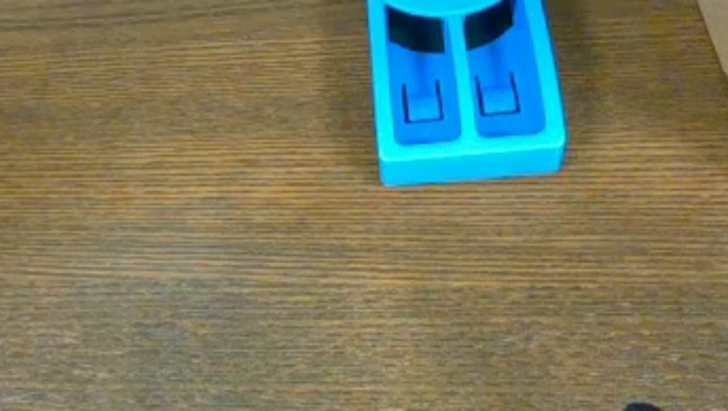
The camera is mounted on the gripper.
Calculate the distance from the surface at (x=710, y=403) to the surface at (x=290, y=11). In m, please. Roughly is fine. Just the number.
0.18
Give an estimate of the distance between the surface at (x=678, y=1) and the surface at (x=443, y=369). In m, please. Roughly is fine. Just the number.
0.15
Tell me if the surface at (x=492, y=157) is beyond 0.4 m from the camera. (yes/no)
No
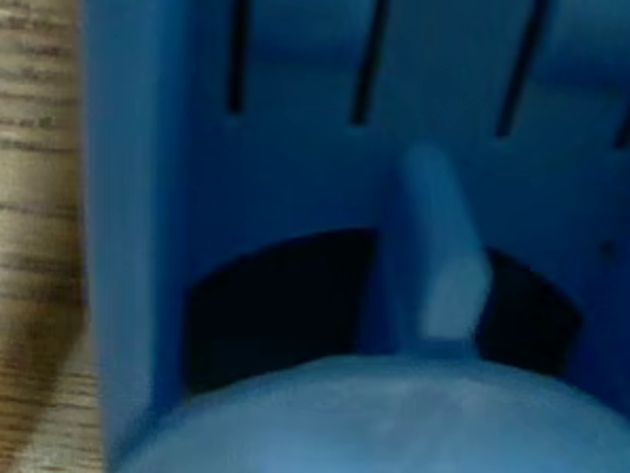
Calculate the distance from the surface at (x=18, y=281) to the surface at (x=344, y=425). In m, please. Roughly is fine. Just the number.
0.05
Give an estimate of the distance between the surface at (x=433, y=219) and the surface at (x=327, y=200). In m, please. Roughly is fine. Just the number.
0.01
Tell me if the surface at (x=353, y=312) is beyond 0.04 m from the camera. (yes/no)
Yes
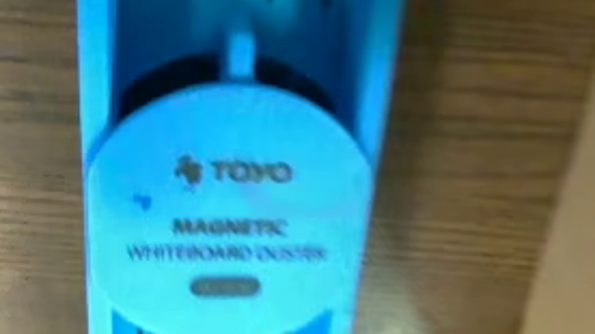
Calculate the distance from the surface at (x=184, y=302) to the surface at (x=164, y=82). In m, please. Roughly is fine. Just the number.
0.04
Give an estimate of the distance between the surface at (x=220, y=98) and the surface at (x=18, y=3). In m, please. Roughly is fine. Just the number.
0.05
Tell me if the surface at (x=453, y=164) is beyond 0.081 m from the camera. (yes/no)
Yes
